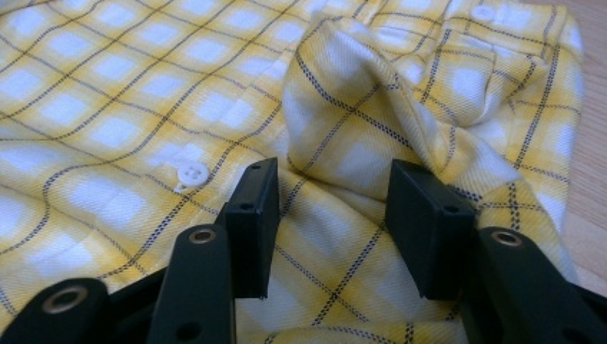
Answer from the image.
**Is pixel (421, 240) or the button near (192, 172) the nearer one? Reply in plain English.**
Comparing how far pixel (421, 240) and the button near (192, 172) are from the camera, the nearer is pixel (421, 240).

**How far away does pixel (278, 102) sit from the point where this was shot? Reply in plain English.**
The camera is separated from pixel (278, 102) by 12.9 cm.

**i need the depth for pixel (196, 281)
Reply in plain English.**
Measured from the camera, pixel (196, 281) is 5.4 cm away.

